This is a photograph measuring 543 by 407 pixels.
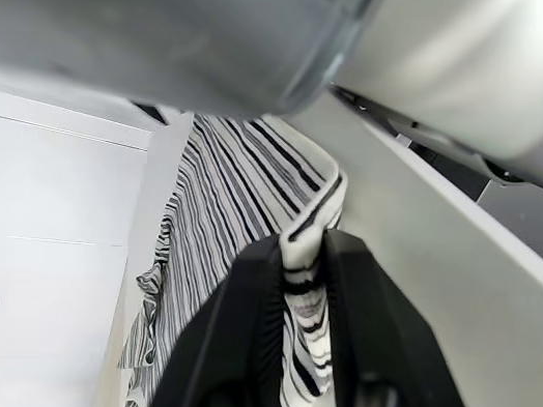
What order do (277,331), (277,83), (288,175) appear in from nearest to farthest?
(277,331), (277,83), (288,175)

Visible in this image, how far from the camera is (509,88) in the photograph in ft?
0.349

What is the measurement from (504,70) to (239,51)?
0.280 ft

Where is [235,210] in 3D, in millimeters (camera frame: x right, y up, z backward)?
(-20, -4, -175)

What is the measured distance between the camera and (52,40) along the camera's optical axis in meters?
0.085

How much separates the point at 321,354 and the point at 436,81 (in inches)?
3.92

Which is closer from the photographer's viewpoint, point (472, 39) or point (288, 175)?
point (472, 39)

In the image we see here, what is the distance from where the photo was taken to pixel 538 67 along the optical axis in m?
0.102

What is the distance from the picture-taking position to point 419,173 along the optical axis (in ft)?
0.360

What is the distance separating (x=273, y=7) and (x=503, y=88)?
81 mm

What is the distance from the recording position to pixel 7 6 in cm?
8.0

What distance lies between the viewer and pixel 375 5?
0.094 metres

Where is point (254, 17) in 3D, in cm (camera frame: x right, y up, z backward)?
(-0.4, 4.9, -8.7)

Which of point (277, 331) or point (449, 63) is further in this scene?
point (449, 63)

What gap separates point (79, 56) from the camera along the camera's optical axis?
0.285 feet

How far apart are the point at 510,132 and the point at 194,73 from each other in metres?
0.114

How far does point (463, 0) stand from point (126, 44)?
0.094m

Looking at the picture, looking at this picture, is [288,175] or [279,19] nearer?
[279,19]

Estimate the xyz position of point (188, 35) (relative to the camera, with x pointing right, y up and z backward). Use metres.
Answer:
(-0.022, 0.044, -0.088)

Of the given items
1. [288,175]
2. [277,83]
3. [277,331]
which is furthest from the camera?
[288,175]

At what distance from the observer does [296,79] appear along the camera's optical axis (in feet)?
0.313

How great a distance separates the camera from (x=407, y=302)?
6.3 cm
